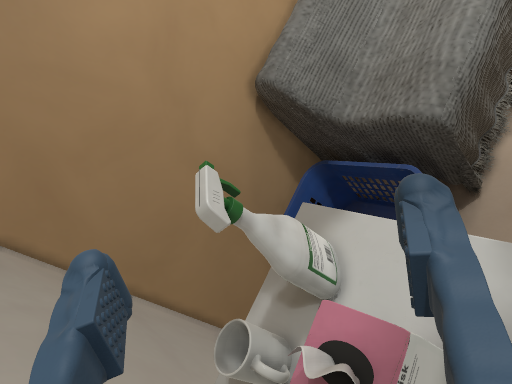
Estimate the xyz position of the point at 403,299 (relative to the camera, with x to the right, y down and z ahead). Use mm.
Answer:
(196, 143, 485)

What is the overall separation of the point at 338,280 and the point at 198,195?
259 mm

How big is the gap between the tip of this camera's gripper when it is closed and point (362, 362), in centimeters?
28.3

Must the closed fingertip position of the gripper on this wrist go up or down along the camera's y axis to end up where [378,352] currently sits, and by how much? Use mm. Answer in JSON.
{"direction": "down", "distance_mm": 133}

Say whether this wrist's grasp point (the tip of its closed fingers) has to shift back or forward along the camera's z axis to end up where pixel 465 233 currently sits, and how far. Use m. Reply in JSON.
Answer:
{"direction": "back", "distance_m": 0.039}

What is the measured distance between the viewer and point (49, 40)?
1.092 meters

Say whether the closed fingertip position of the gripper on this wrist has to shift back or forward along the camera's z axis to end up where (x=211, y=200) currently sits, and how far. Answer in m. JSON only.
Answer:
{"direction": "forward", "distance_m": 0.309}

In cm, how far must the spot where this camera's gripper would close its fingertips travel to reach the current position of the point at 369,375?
27.9

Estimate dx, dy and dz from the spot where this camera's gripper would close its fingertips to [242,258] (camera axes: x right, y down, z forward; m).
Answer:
(-0.058, 0.268, 1.442)

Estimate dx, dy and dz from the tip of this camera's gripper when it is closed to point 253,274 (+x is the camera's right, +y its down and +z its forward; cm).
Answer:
(-1.1, 34.7, 148.5)

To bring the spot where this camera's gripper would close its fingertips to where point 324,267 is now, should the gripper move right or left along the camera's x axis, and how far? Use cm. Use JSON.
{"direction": "right", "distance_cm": 10.2}

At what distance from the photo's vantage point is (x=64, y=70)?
112.2 centimetres

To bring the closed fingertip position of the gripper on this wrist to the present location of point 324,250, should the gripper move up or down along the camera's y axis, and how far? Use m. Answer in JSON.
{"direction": "down", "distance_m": 0.071}

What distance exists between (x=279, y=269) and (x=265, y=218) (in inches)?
2.92

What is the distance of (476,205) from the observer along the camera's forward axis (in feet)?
4.258

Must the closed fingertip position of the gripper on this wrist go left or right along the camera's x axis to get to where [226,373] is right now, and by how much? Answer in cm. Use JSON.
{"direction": "left", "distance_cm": 4.2}

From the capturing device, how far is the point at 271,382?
0.542 m

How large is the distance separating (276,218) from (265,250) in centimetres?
5.3

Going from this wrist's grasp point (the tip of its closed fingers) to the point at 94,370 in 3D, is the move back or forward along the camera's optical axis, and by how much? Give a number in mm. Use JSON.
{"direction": "back", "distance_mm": 34}

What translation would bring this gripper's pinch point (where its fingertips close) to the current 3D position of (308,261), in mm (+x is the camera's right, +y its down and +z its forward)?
(75, 79, 384)
